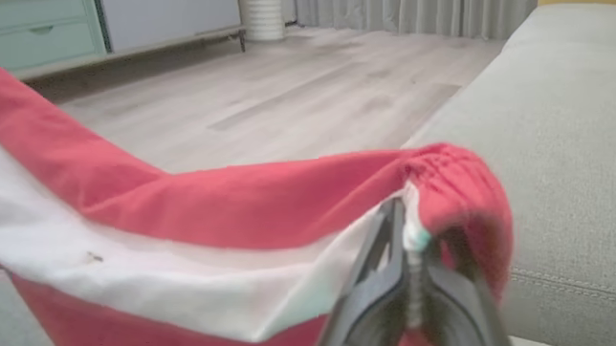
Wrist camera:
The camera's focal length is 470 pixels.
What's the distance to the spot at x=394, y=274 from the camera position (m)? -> 0.08 metres
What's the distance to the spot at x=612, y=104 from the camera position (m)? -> 0.65 metres
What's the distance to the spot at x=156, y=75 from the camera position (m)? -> 2.66 metres
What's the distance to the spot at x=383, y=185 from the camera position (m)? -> 0.11 metres
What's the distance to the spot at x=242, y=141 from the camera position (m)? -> 1.67 metres
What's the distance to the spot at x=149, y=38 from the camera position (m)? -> 2.53 metres
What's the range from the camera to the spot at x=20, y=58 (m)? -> 2.07 metres
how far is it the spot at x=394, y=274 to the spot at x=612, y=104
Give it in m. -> 0.74 metres
